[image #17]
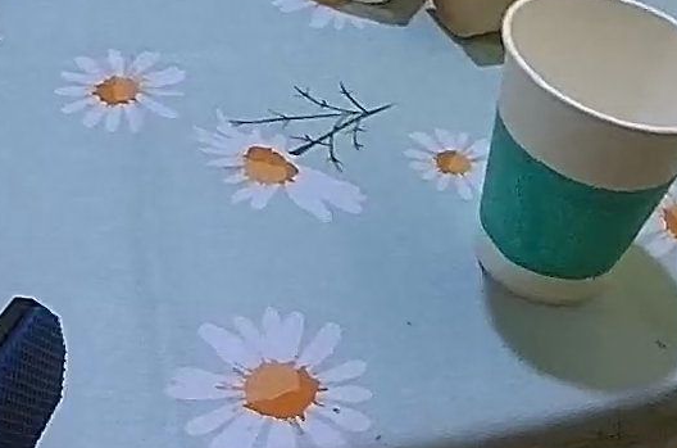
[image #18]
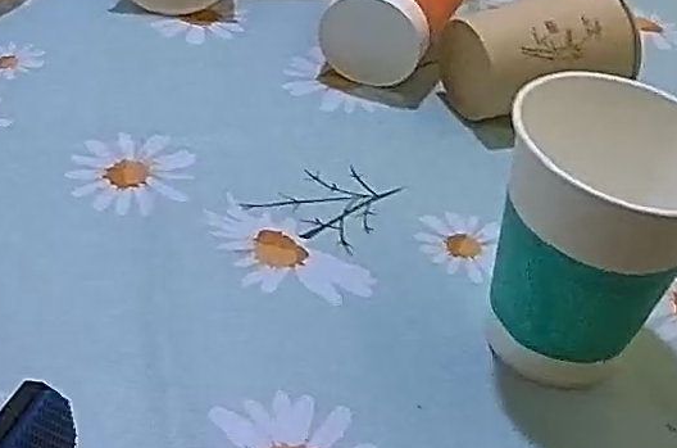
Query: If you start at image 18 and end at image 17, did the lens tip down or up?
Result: down
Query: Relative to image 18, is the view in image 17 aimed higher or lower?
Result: lower
